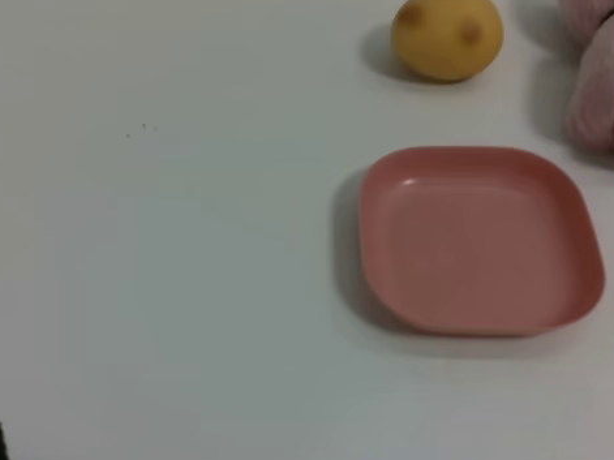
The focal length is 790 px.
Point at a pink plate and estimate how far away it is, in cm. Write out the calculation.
Location: (480, 240)
Opposite edges: (361, 241), (596, 241)
Size in the image = 596 - 361 = 235 px
True size ≈ 13.2 cm
Distance from the camera = focal length · true size / size in the image = 790 · 13.2 / 235 = 44.4 cm
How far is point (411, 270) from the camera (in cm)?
44.8
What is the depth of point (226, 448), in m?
0.375
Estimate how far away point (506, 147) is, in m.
0.491
